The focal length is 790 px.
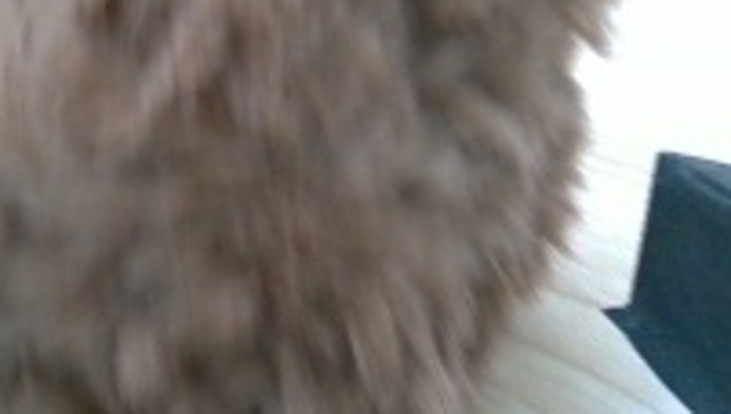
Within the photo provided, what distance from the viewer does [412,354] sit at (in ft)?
0.30

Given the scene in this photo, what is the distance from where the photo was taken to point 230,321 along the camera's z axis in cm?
8.4

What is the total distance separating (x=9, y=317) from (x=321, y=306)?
0.112 ft

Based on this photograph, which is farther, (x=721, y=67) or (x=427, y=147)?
(x=721, y=67)

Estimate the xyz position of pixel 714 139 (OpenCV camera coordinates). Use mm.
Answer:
(76, -16, 191)

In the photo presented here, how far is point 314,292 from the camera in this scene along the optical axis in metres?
0.09

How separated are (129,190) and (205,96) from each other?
1.3 cm

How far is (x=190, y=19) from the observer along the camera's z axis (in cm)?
7.5

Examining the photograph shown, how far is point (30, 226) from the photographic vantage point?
8.0 cm

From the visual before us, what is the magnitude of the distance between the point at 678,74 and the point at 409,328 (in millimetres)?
142

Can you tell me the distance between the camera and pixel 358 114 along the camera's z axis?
0.08 m

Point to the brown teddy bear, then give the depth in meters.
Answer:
(216,70), 0.077 meters

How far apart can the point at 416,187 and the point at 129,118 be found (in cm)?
3.1

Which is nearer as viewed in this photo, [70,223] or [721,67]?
[70,223]

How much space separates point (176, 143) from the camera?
78 millimetres

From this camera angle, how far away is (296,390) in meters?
0.09

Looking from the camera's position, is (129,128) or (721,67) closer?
(129,128)

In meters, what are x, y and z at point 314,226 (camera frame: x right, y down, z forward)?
(-0.006, 0.002, 0.084)
